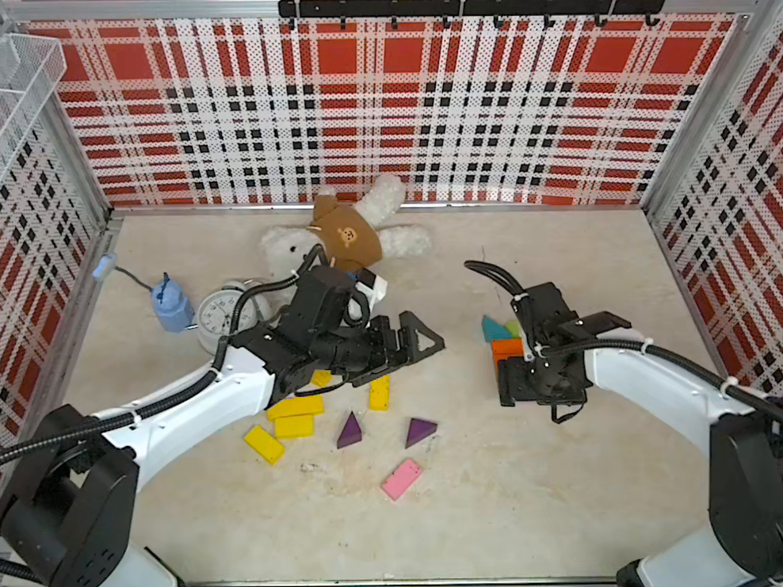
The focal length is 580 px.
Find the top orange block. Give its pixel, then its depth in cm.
(499, 346), 101.4 cm
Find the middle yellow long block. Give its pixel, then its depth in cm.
(297, 405), 94.8 cm
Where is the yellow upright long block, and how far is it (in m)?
(380, 389), 0.958 m
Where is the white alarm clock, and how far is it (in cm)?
(215, 313), 102.7 cm
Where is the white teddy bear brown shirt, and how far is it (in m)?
(360, 236), 1.082 m
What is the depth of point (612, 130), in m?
1.144
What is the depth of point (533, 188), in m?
1.264
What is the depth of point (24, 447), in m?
0.424
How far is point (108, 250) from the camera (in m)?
1.194
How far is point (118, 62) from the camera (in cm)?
100.6
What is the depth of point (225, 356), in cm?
58.1
